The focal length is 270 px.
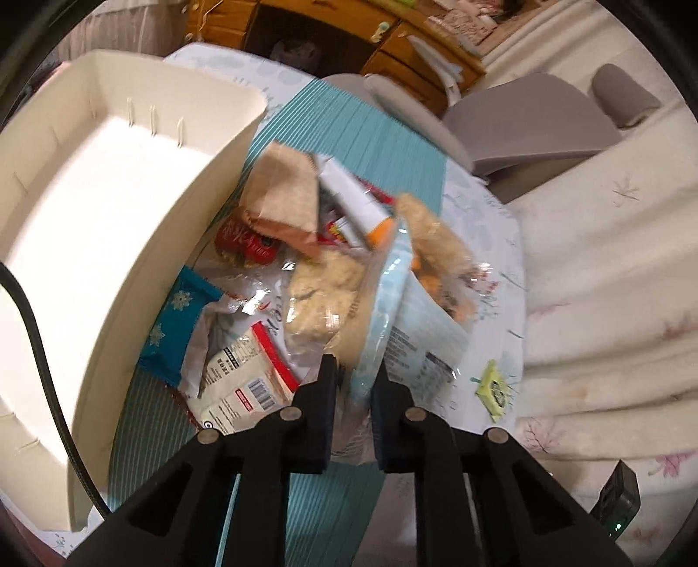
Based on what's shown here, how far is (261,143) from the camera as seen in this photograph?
8.68 inches

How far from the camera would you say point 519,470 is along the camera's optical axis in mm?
51

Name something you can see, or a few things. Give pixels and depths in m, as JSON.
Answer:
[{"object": "pale blue snack bag", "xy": [419, 332], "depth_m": 0.130}, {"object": "teal striped runner", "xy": [349, 144], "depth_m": 0.270}]

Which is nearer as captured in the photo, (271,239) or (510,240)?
(271,239)

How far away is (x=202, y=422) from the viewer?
14.4cm

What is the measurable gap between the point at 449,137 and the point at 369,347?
413 millimetres

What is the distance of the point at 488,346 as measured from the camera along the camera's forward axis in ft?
0.98

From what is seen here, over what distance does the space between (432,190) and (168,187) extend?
0.30 meters

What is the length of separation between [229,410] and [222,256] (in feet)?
0.35

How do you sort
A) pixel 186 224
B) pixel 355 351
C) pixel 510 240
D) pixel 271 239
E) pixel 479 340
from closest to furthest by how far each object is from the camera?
1. pixel 355 351
2. pixel 186 224
3. pixel 271 239
4. pixel 479 340
5. pixel 510 240

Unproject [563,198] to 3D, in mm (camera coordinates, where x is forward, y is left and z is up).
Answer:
(327, -370, 168)

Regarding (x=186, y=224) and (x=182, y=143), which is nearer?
(x=186, y=224)

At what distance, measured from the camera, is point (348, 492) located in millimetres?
185

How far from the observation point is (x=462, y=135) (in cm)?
53.9

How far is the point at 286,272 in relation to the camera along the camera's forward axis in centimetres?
19.5

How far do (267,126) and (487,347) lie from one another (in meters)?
0.35

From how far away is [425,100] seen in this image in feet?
2.54

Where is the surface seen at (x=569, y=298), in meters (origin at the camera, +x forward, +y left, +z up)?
(0.310, -0.342, -0.003)
